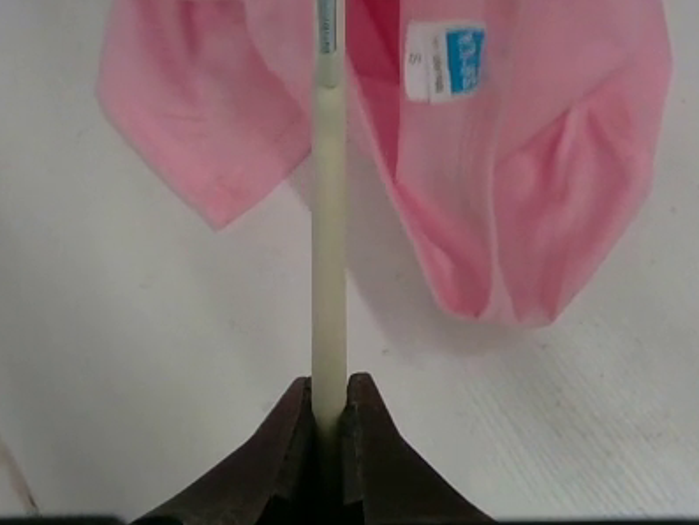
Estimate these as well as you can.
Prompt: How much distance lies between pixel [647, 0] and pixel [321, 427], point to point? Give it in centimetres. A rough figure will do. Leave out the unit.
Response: 33

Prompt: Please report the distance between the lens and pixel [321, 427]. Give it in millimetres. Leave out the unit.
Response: 111

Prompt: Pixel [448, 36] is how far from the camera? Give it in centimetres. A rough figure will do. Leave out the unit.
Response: 23

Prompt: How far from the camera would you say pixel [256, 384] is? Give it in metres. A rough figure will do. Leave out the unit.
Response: 0.33

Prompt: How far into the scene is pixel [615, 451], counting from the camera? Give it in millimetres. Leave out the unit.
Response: 307

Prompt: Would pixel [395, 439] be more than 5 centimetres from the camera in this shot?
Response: Yes.

